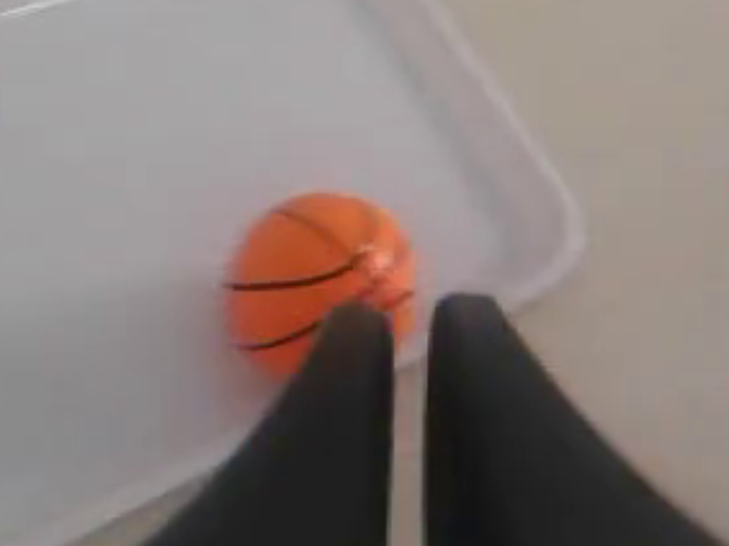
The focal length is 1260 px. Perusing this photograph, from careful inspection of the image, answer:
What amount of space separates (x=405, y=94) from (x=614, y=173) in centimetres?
8.6

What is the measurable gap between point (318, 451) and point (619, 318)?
14.70 inches

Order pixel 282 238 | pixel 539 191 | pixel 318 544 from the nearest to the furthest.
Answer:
pixel 318 544, pixel 282 238, pixel 539 191

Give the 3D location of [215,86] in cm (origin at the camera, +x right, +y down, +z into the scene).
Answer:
(-5.6, -7.0, 47.3)

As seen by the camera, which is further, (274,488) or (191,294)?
(191,294)

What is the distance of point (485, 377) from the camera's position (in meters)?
0.100

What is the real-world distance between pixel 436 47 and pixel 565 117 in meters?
0.057

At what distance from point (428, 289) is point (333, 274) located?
0.232 feet

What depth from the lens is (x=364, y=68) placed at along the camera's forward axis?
487mm

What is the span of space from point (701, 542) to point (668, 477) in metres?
0.361

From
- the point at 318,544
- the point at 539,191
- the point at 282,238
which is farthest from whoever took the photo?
the point at 539,191

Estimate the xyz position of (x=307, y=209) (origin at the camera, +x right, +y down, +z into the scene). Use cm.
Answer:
(-1.8, -1.9, 39.3)

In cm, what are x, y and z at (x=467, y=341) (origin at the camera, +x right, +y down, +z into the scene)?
(0.9, 0.6, 10.7)

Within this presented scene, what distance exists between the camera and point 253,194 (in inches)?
17.83

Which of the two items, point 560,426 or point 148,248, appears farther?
point 148,248

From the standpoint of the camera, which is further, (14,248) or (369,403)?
(14,248)

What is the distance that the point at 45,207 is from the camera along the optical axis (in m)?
0.438

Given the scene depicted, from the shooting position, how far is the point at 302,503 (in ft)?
0.268

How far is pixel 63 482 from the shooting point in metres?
0.396

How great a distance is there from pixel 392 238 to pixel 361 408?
0.300 meters

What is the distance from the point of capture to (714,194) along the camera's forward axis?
1.580 feet

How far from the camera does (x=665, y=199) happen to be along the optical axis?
47.7 cm

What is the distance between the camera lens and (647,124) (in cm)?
49.4
